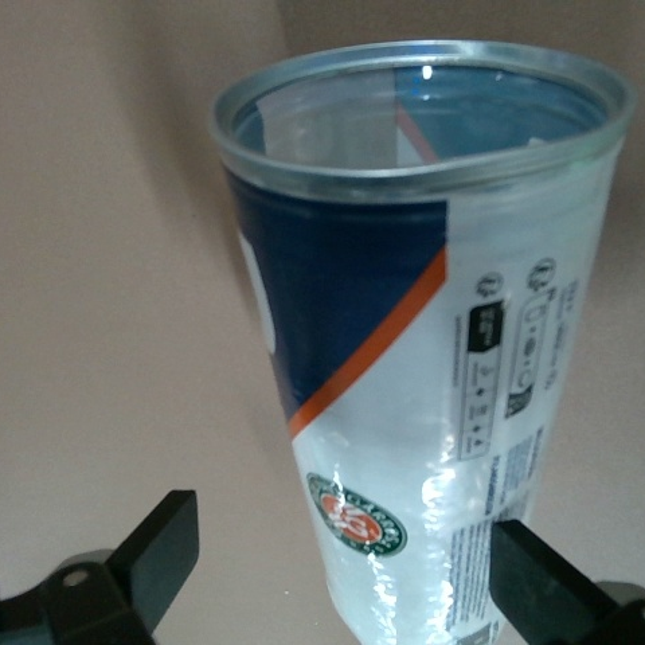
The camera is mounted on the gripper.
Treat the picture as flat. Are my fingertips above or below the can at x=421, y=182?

Below.

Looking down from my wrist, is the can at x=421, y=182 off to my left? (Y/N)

N.

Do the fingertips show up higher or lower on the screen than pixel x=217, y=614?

Higher.

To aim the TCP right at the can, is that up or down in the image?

Up.

